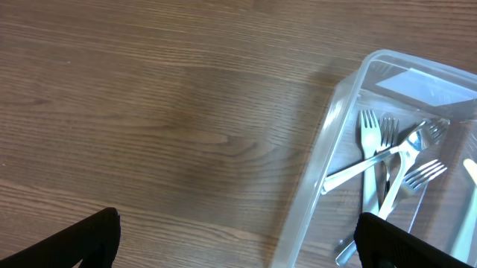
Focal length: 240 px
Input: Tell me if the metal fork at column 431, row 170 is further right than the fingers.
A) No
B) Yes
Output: B) Yes
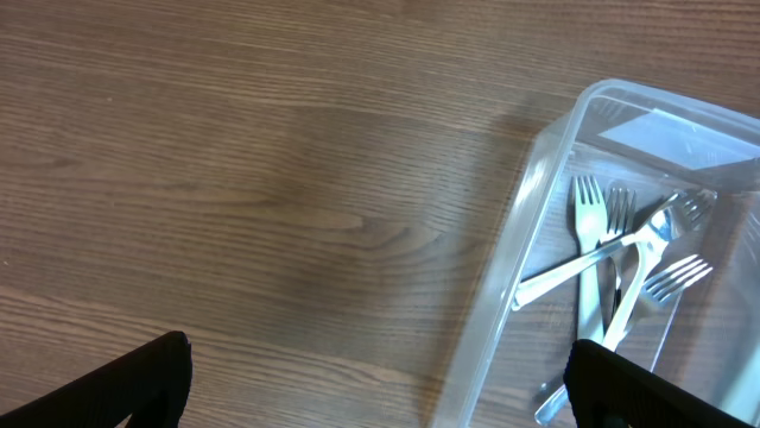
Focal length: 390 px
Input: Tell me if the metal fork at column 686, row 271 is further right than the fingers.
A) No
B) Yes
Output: B) Yes
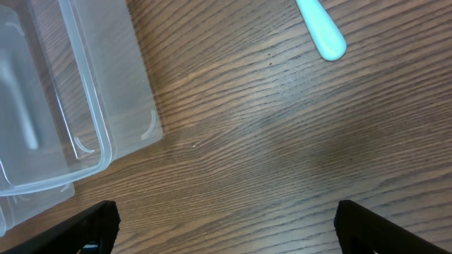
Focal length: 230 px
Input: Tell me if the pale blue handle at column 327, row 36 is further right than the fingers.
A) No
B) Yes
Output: B) Yes
